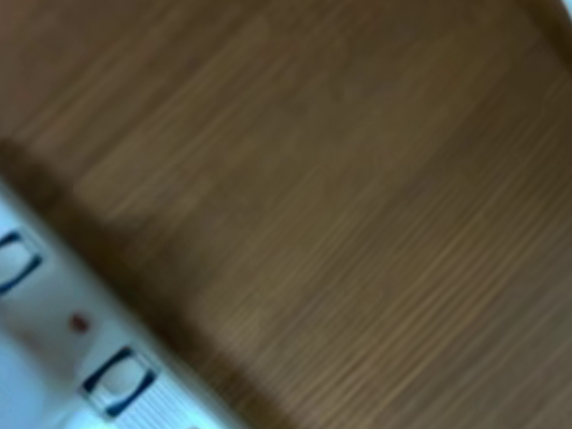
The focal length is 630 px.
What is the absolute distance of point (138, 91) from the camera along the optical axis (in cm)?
24.2

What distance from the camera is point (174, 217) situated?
235mm

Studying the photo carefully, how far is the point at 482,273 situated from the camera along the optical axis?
21.5 centimetres

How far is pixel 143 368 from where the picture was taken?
21.1 cm

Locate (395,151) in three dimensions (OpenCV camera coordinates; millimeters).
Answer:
(40, -22, 225)

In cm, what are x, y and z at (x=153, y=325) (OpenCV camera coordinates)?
(-4.6, 4.0, 23.1)

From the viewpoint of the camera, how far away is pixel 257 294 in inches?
8.92

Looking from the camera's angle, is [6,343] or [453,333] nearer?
[6,343]

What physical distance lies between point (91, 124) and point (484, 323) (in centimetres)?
15.9

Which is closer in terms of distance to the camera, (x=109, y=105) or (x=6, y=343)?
(x=6, y=343)

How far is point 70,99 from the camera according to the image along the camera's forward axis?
0.246 metres

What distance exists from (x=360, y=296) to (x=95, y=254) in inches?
3.80

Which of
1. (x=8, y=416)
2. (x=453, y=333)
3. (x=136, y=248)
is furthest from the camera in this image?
(x=136, y=248)

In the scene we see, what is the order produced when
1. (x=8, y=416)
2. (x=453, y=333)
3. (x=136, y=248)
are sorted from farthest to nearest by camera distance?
1. (x=136, y=248)
2. (x=453, y=333)
3. (x=8, y=416)

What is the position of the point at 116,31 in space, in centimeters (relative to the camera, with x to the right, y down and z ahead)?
(-6.0, -6.6, 24.6)

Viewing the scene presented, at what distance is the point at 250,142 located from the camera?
23.4cm

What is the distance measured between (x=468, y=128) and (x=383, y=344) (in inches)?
3.28

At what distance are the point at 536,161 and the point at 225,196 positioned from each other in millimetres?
112

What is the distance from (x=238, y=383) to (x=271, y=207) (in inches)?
2.51

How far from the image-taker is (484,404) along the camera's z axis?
0.210 m

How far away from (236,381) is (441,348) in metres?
0.074

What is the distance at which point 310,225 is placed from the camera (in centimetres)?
22.7

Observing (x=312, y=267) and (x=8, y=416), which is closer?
(x=8, y=416)
